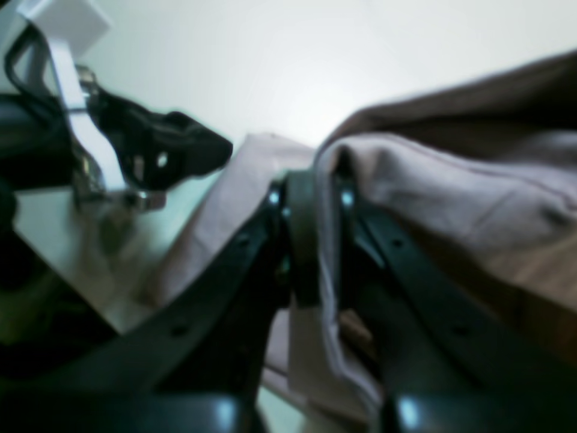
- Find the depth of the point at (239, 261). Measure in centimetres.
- Roughly 7.8 centimetres
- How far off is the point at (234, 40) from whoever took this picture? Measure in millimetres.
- Roughly 348 millimetres
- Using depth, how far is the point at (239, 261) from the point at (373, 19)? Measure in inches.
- Roughly 13.8 inches
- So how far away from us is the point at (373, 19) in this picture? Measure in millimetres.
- Roughly 337 millimetres
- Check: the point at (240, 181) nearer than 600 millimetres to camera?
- Yes
